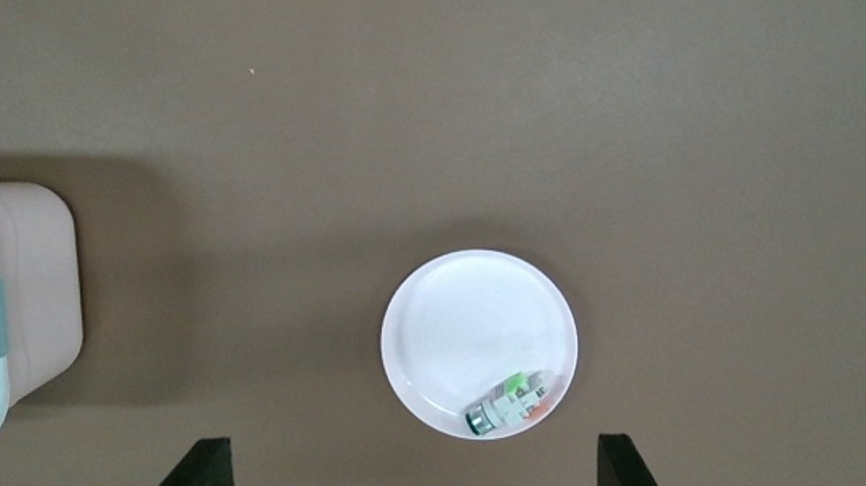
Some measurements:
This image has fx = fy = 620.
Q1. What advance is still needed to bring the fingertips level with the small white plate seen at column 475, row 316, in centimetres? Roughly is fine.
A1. Approximately 42 cm.

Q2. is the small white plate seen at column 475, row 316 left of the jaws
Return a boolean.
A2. False

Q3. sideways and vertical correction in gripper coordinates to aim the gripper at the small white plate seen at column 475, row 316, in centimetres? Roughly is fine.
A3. Right by 3 cm, down by 8 cm.

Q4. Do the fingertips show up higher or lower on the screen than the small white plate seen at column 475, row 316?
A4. Lower.

